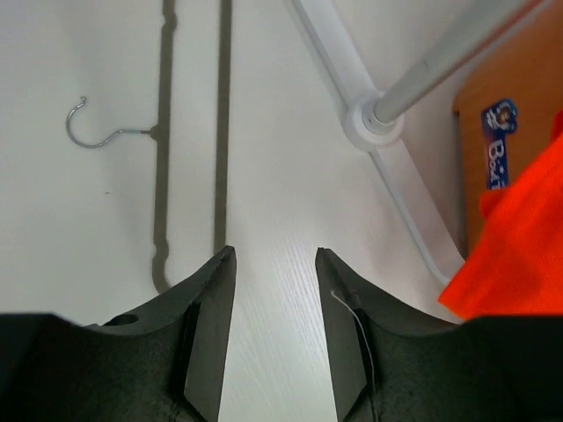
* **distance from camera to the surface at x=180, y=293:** 94 millimetres
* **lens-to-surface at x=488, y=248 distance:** 240 millimetres
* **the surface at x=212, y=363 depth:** 100 millimetres
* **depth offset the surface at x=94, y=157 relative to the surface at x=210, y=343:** 244 millimetres
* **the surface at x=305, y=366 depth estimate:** 351 millimetres
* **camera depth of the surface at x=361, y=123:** 346 millimetres
